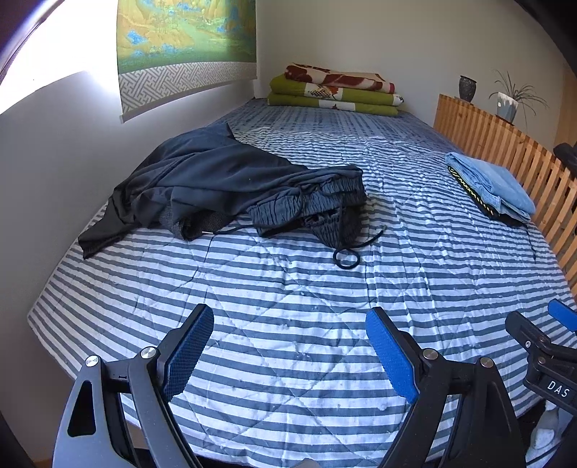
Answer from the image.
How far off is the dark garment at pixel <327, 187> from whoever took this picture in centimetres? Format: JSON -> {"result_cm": 32.8}
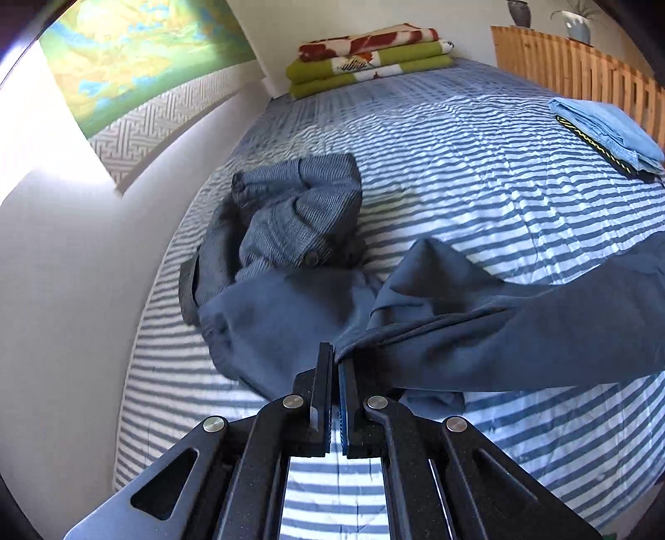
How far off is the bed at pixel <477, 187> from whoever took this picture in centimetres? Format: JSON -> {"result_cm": 31.0}
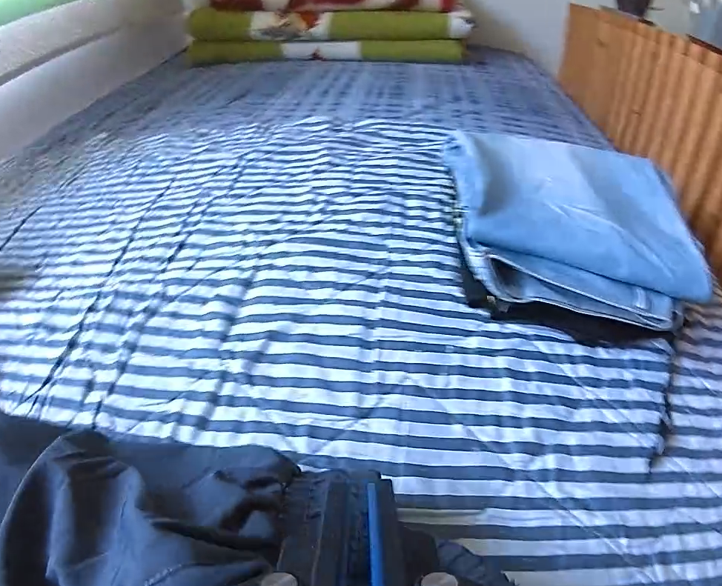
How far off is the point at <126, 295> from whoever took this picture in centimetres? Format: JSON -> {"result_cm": 41.0}
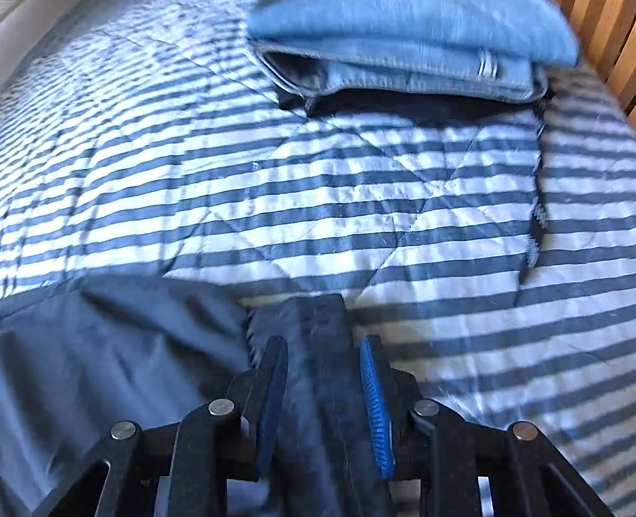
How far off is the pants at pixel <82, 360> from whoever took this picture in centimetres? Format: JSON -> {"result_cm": 16.6}
